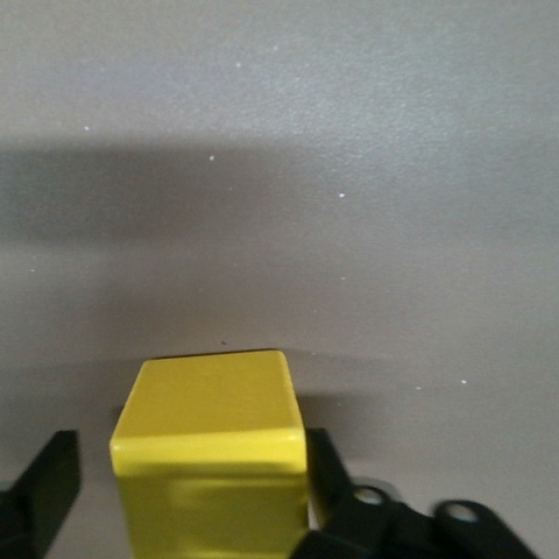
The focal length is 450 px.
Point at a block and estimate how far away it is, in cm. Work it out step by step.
Pixel: (210, 451)
Endpoints: (112, 459), (305, 453)
Size in pixels = √((305 − 112)² + (459 − 453)²) = 193 px
True size ≈ 5.0 cm
Distance = focal length × true size / size in pixels = 450 × 5.0 / 193 = 11.7 cm
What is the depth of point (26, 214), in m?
0.14
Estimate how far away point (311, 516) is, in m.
0.14
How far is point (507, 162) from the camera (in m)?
0.14
